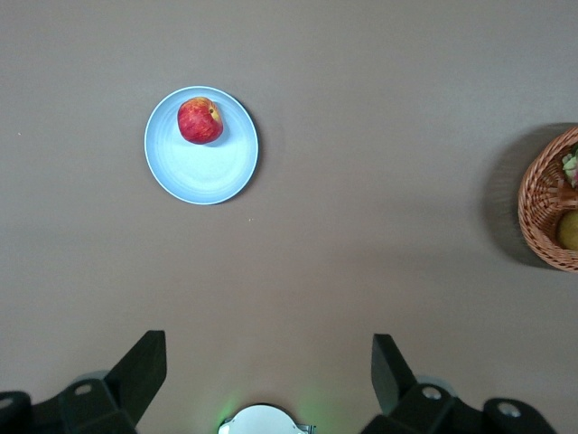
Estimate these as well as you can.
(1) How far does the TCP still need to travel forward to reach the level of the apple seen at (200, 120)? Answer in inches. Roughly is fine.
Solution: about 14 in
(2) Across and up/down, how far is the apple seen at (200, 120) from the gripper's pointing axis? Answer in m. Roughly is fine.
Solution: left by 0.12 m; up by 0.18 m
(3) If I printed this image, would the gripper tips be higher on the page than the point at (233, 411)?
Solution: yes
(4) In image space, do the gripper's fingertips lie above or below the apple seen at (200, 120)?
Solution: below
